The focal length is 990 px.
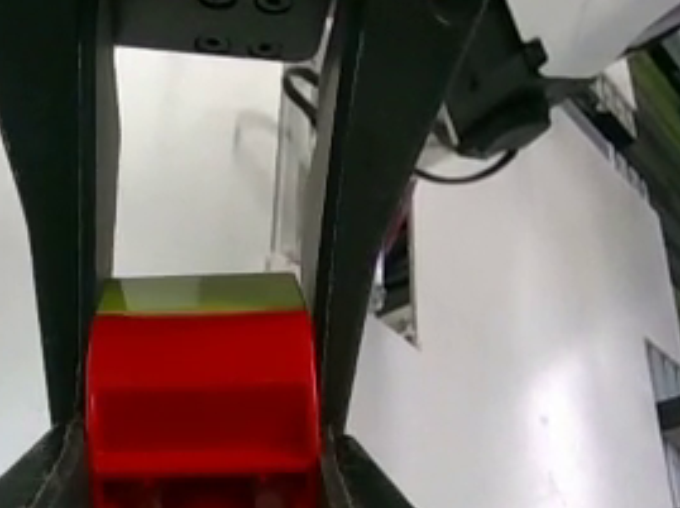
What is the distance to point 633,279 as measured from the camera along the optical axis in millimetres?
1018

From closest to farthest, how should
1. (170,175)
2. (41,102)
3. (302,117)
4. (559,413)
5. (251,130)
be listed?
(41,102)
(170,175)
(251,130)
(302,117)
(559,413)

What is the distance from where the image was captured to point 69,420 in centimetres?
15.0

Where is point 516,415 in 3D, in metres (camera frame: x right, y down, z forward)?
(0.122, 0.113, 0.696)

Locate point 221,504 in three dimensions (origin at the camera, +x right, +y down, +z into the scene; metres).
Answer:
(-0.017, 0.035, 0.136)

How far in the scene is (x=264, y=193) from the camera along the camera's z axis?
564 mm

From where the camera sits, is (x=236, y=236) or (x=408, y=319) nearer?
(x=236, y=236)

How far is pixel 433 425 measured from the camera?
604 millimetres

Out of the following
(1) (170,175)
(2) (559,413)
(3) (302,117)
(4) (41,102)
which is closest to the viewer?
(4) (41,102)

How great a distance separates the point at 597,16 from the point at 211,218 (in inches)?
8.37

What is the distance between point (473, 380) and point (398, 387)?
9.6cm

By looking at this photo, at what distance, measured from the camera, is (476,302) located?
28.23 inches

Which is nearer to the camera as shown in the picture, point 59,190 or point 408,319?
point 59,190

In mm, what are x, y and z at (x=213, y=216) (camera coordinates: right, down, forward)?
(-67, -19, 520)

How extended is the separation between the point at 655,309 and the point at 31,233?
38.26 inches

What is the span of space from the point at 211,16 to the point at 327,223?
5.4 cm

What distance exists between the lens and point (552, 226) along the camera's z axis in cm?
89.0

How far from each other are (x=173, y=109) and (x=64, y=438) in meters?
0.41

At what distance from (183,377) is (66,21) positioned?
0.05m

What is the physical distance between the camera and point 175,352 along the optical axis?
0.447ft

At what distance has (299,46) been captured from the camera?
0.619 feet

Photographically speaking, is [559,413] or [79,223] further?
[559,413]

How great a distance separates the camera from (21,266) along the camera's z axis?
40.3 cm
